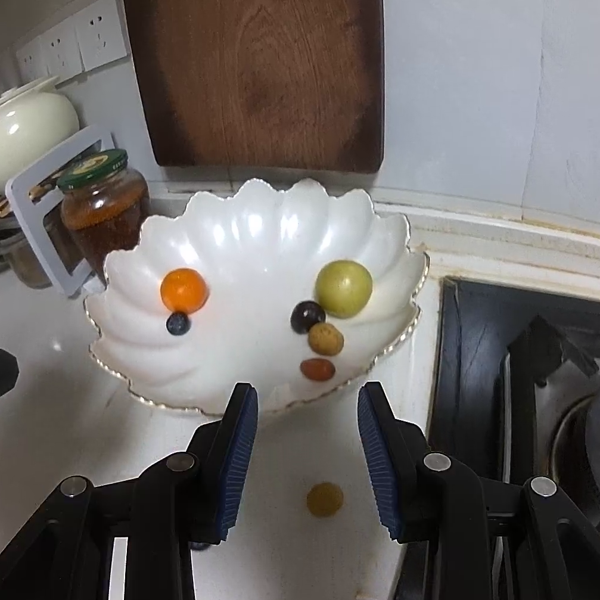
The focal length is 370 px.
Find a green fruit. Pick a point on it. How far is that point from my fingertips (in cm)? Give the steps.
Where the fingertips would meet: at (310, 394), depth ≈ 12.9 cm
Green fruit: at (343, 283), depth ≈ 28.9 cm
Ahead = object depth - fingertip depth = 28.9 - 12.9 = 16.0 cm
Right of the fingertips ≈ 2.8 cm
Down from the fingertips ≈ -4.4 cm
Total distance = sqrt(ahead^2 + right^2 + down^2) = sqrt(16.0^2 + 2.8^2 + (-4.4)^2) = 16.8 cm
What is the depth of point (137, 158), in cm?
44.4
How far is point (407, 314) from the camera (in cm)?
24.9
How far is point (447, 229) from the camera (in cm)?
36.6
